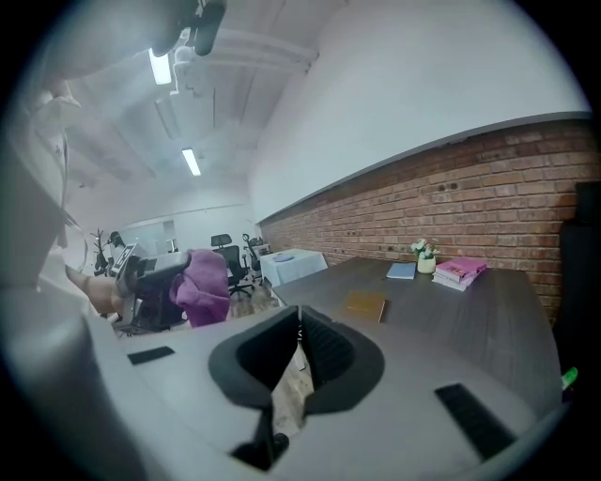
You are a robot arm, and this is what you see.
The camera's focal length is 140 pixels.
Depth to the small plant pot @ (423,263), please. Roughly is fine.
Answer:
It's roughly 24in from the lens.
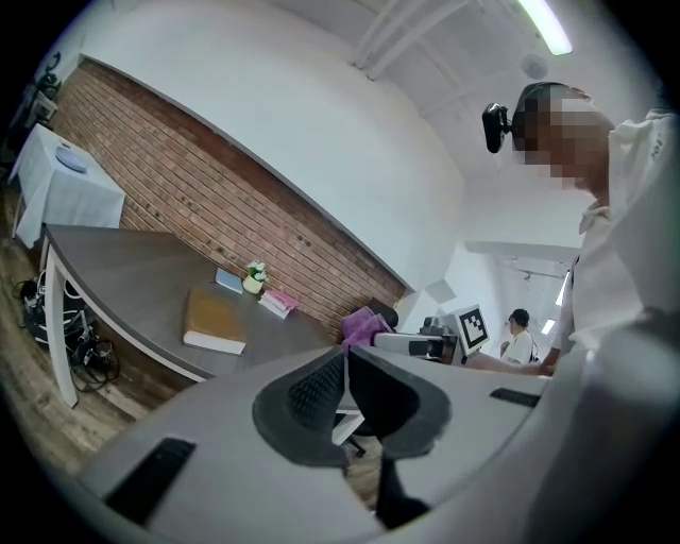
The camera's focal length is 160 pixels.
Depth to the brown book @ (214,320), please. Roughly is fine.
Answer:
It's roughly 13in from the lens.
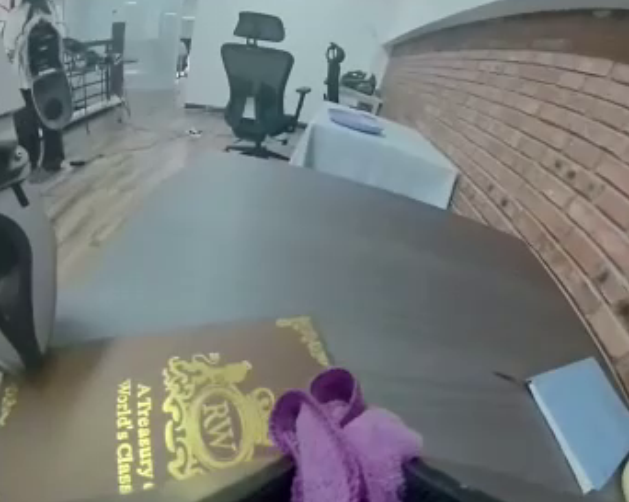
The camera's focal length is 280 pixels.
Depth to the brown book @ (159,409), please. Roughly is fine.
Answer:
It's roughly 5in from the lens.
